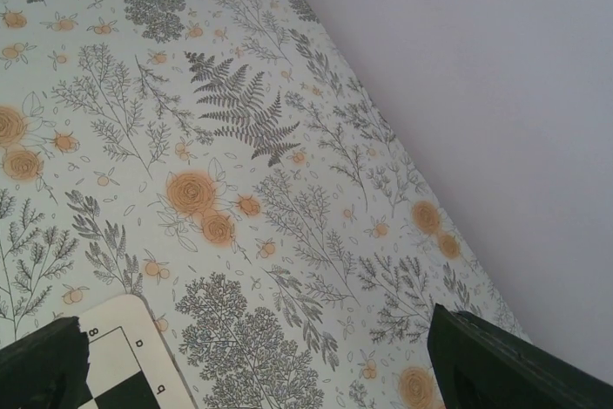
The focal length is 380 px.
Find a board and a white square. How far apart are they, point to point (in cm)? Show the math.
Board: at (135, 380), depth ≈ 28.0 cm
White square: at (114, 365), depth ≈ 27.9 cm
Difference in the image plane ≈ 1.9 cm
Depth difference = 28.0 - 27.9 = 0.1 cm
Total distance = √(difference in the image plane² + depth difference²) = √(1.9² + 0.1²) = 1.9 cm
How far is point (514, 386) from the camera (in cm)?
6.9
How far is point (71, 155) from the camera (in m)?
0.33
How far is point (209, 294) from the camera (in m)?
0.32
